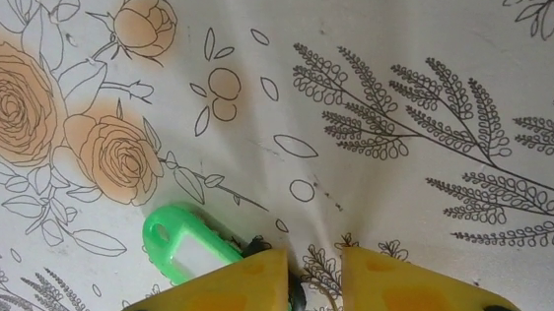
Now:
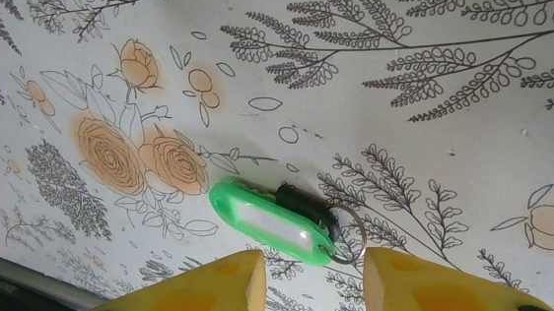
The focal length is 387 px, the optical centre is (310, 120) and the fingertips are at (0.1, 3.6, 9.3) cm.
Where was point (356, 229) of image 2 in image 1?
out of view
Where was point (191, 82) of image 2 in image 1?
[211, 79]
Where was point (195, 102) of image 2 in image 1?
[200, 103]
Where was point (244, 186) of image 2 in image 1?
[204, 221]
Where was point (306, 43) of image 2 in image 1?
[389, 111]
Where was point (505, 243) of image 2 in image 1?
out of view
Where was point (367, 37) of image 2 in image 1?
[460, 138]
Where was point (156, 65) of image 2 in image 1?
[173, 38]
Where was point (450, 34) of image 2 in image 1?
[544, 176]
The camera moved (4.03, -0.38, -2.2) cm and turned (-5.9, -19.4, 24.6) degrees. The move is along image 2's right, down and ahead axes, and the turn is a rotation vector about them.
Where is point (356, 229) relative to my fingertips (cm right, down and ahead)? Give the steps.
Same point in image 1: out of view, so can't triangulate
Estimated depth ≈ 11.7 cm
Right of the camera = (x - centre x) × depth / focal length = (356 - 310) × 11.7 / 387 = 1.4 cm
Down from the camera = (y - centre y) × depth / focal length = (229 - 120) × 11.7 / 387 = 3.3 cm
From the fingertips = (right, down, depth) - fingertips = (1.4, 3.3, 11.7) - (0.1, 3.6, 9.3) = (1.3, -0.3, 2.4) cm
Between the fingers? no
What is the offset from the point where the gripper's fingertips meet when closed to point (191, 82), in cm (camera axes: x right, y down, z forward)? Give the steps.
Same point in image 1: (211, 79)
Lens distortion: small
Corrected for the turn = (211, 79) rotated by (5.9, 19.4, -24.6) degrees = (324, 58)
Parallax in x = 324 - 191 = 133 px
Pixels from centre = 324 - 310 = 14 px
Depth = (focal length × move right - pixels from centre × move ahead) / parallax = (387 × 4.03 - 14 × (-2.2)) / 133 = (1559.61 - (-30.8)) / 133 = 1590.41 / 133 = 12.0 cm
Right of the camera = (x - centre x) × depth / focal length = (191 - 310) × 12.0 / 387 = -3.7 cm
Down from the camera = (y - centre y) × depth / focal length = (82 - 120) × 12.0 / 387 = -1.2 cm
From the fingertips = (right, down, depth) - fingertips = (-3.7, -1.2, 12.0) - (0.1, 3.6, 9.3) = (-3.8, -4.8, 2.7) cm
Between the fingers? no
